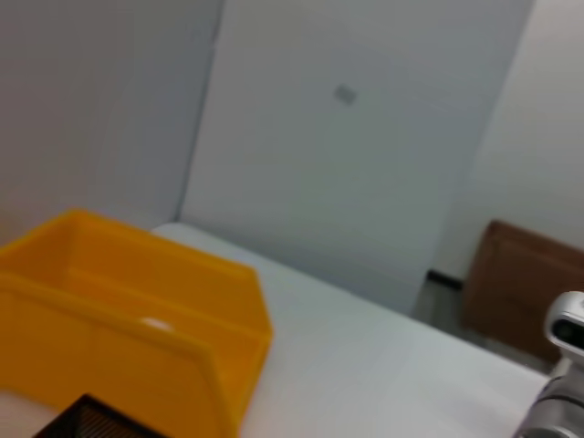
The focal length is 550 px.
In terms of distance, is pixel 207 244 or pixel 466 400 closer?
pixel 466 400

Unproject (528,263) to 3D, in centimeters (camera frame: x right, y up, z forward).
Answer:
(85.6, -14.6, 197.7)

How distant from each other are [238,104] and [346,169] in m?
0.19

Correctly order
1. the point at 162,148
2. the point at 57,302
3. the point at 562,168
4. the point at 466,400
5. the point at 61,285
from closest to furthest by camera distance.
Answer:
the point at 57,302
the point at 61,285
the point at 466,400
the point at 162,148
the point at 562,168

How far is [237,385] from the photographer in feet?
1.67

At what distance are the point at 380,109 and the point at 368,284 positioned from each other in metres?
0.28

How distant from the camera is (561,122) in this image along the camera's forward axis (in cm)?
207.7

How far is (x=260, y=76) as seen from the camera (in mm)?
804

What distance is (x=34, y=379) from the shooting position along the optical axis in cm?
45.6

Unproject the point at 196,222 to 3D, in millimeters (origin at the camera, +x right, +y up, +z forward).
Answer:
(-145, 0, 901)

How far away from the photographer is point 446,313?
83.04 inches

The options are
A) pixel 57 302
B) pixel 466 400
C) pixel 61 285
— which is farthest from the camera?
pixel 466 400

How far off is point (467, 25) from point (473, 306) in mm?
1522

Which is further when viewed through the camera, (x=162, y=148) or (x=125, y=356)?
(x=162, y=148)

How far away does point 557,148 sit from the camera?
6.941ft

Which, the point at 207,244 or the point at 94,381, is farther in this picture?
the point at 207,244

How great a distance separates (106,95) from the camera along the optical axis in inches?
23.13

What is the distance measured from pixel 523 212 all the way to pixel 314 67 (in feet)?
5.61

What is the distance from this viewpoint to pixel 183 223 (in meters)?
0.90

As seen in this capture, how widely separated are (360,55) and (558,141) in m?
1.62

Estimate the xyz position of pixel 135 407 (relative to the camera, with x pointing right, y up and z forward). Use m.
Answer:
(-0.118, -0.146, 0.441)

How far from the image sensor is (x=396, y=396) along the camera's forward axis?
23.65 inches

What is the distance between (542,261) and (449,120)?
1376mm
